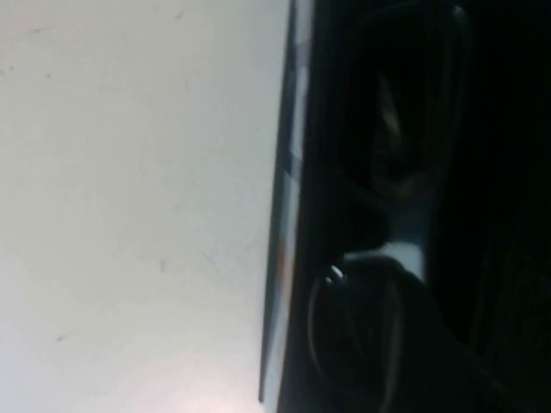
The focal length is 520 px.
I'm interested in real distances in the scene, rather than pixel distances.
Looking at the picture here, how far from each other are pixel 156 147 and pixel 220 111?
2.4cm

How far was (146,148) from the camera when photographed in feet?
0.556

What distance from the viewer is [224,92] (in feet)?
0.550

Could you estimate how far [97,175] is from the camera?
0.170 metres

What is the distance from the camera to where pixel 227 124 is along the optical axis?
6.67 inches

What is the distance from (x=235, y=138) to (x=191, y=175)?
1.9 cm

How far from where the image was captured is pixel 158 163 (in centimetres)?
17.0

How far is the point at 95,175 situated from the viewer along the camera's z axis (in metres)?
0.170

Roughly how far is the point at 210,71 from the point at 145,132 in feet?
0.093

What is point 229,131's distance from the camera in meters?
0.170

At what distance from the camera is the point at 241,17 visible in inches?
6.46

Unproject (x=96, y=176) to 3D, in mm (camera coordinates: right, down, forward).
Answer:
(-57, -13, 170)

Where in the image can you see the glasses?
[401, 128]

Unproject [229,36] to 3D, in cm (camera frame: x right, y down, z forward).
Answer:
(-1.4, -5.7, 16.5)

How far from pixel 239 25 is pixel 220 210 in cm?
5.9
